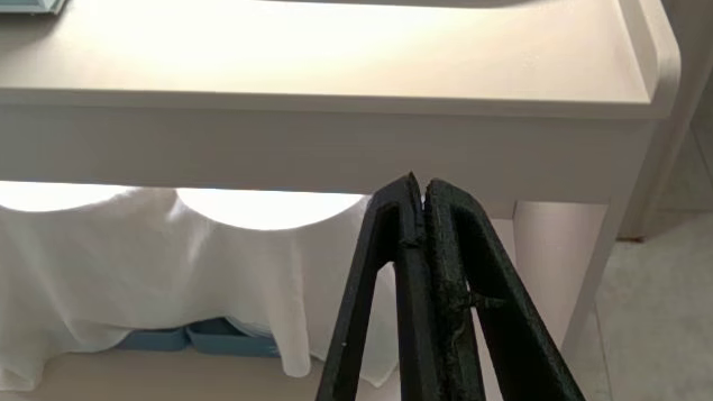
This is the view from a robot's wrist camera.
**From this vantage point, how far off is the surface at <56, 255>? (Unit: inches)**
32.3 inches or so.

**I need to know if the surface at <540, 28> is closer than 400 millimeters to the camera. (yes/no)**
no

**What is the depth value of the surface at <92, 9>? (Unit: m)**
Approximately 0.578 meters.

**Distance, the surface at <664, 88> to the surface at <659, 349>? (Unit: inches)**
It's about 41.0 inches.

